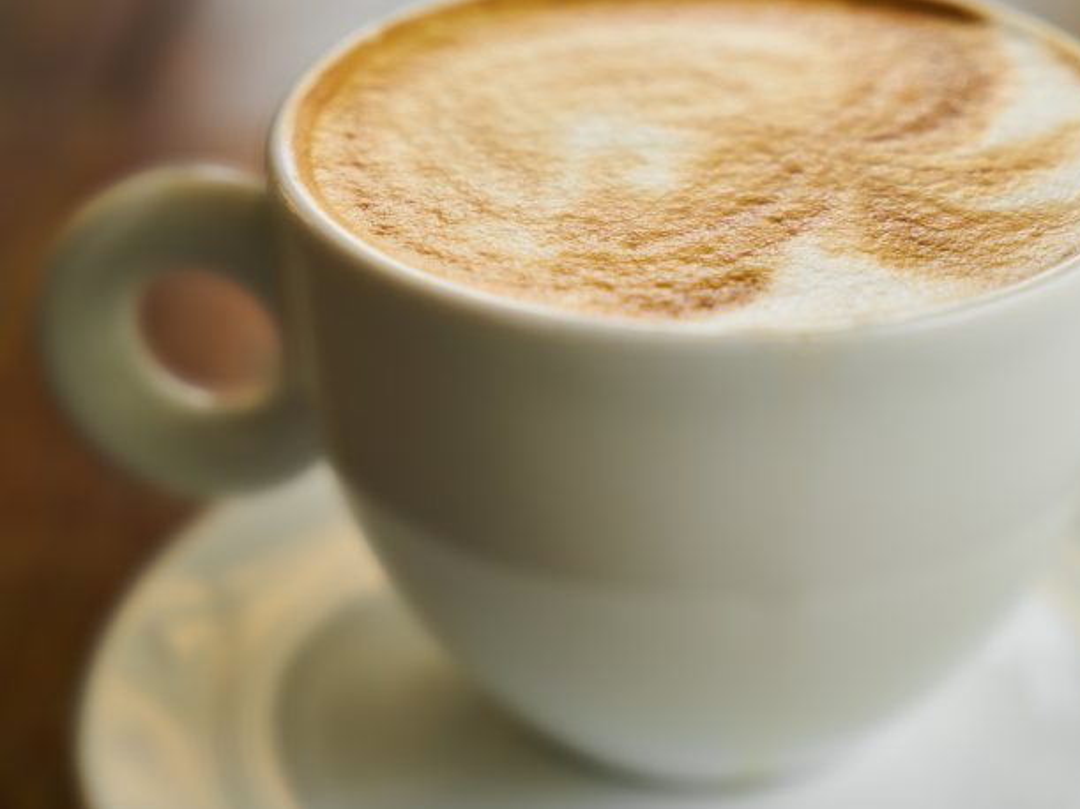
[request] Would a 1 cm slot accommodate the cup handle at (x=121, y=352) widthwise?
[reply] no
[request] What is the maximum extent of the white coffee cup at (x=635, y=460)? Roughly is fine.
[reply] 10 cm
[request] For this image, determine the depth of the cup handle at (x=121, y=352). Roughly is fine.
[reply] 29 cm
[request] depth of the white coffee cup at (x=635, y=460)
Roughly is fine.
[reply] 24 cm
